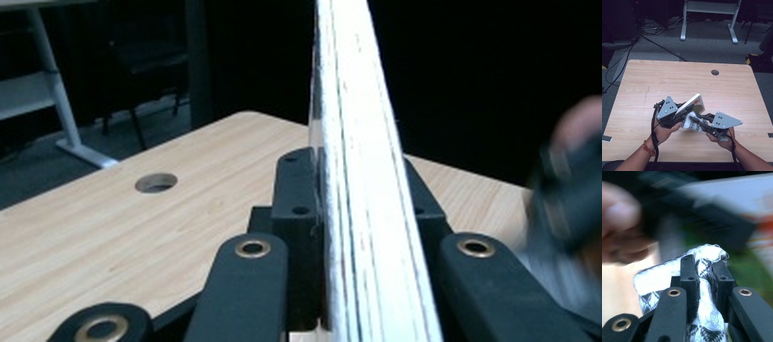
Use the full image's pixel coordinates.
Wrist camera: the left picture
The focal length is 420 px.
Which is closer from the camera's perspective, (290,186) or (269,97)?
(290,186)

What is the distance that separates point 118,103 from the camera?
2143 millimetres

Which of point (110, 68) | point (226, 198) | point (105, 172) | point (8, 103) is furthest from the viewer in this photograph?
point (110, 68)

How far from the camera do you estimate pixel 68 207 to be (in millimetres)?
453

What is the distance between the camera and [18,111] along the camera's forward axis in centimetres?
173.0

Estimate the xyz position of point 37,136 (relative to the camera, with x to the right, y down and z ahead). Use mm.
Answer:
(-1218, -159, 1961)

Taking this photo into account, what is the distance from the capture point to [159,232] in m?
0.413

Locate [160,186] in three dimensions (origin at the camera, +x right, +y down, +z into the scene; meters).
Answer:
(-0.165, 0.019, 0.496)

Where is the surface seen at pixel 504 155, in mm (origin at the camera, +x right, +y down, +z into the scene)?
(369, -28, 748)

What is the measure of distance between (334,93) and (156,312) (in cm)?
28.7

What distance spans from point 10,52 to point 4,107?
21.6 centimetres

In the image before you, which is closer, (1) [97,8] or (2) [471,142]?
(2) [471,142]

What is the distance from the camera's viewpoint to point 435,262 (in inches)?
3.15

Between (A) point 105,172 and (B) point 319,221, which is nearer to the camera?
(B) point 319,221

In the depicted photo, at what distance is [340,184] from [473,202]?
43.2 cm

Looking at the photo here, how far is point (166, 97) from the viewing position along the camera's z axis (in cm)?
250.6

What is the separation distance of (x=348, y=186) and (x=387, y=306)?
24 millimetres

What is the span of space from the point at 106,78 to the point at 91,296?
74.58 inches

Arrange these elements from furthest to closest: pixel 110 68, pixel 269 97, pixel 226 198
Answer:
pixel 110 68
pixel 269 97
pixel 226 198

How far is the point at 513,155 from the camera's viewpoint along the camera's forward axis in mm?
738

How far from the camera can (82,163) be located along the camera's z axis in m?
1.822

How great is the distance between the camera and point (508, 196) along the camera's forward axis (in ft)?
1.559

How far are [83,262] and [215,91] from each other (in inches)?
44.21
